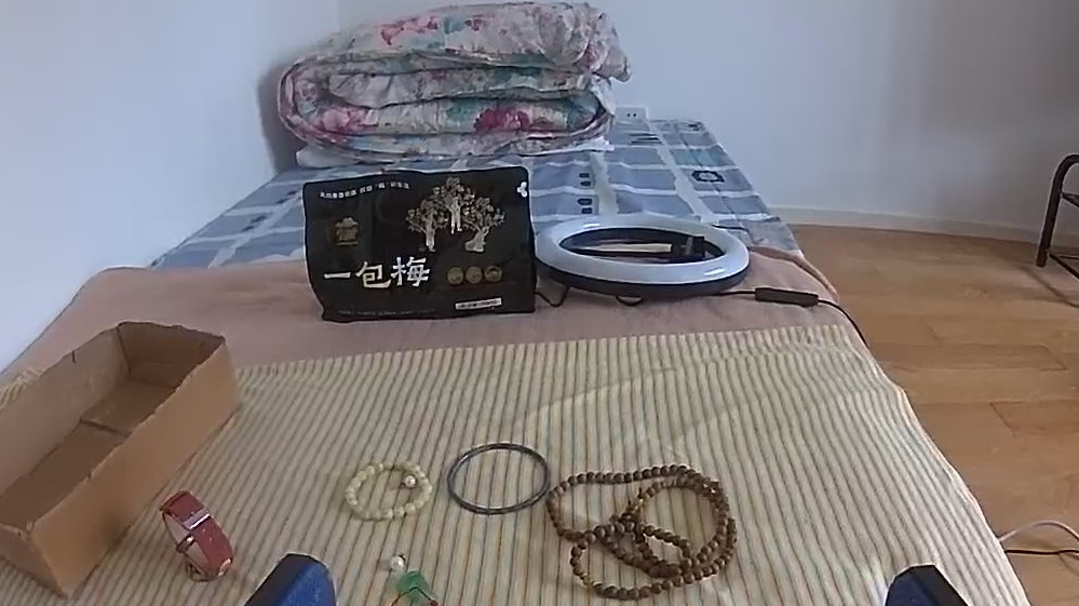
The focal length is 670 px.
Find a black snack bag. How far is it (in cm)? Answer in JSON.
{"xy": [421, 244], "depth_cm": 64.4}
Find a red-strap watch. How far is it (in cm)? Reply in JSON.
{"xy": [197, 536], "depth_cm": 33.3}
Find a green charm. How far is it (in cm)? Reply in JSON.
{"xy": [409, 586], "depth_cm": 36.9}
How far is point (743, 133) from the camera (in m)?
1.82
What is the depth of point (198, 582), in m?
0.35
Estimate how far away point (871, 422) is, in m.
0.51
